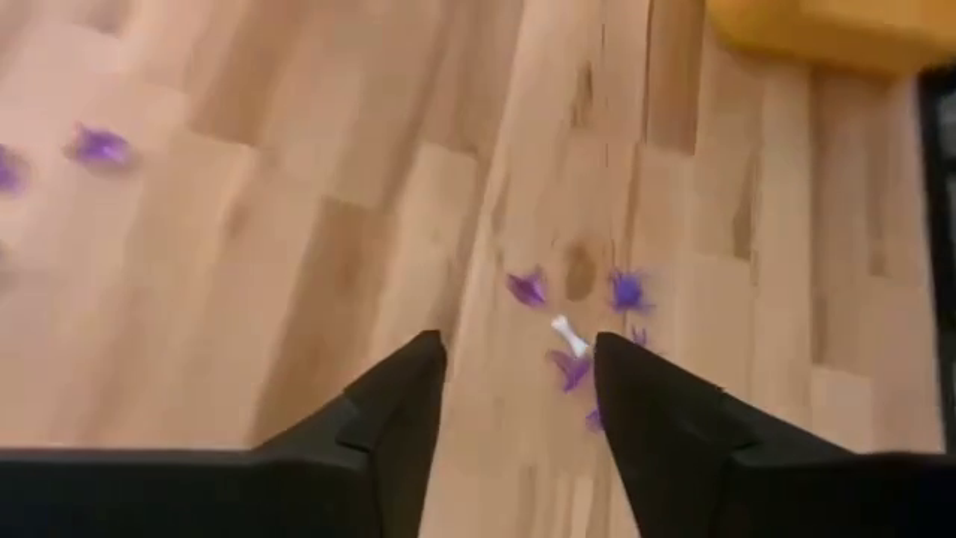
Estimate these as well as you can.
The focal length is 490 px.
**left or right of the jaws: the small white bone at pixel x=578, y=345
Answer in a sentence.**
For the small white bone at pixel x=578, y=345, it's right.

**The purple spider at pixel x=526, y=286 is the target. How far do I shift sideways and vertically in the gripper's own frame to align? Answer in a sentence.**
In the gripper's frame, pointing the fingers straight at the purple spider at pixel x=526, y=286 calls for a shift of 0.6 inches to the right and 1.8 inches down.

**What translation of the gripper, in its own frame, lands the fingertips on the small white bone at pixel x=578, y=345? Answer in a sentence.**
In the gripper frame, the offset from the fingertips to the small white bone at pixel x=578, y=345 is 1.7 inches to the right, 3.0 inches down and 5.8 inches forward.

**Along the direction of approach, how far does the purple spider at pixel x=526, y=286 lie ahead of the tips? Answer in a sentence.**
I'd say 6.3 inches.

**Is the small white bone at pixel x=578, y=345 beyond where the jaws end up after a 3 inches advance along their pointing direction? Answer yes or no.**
Yes.

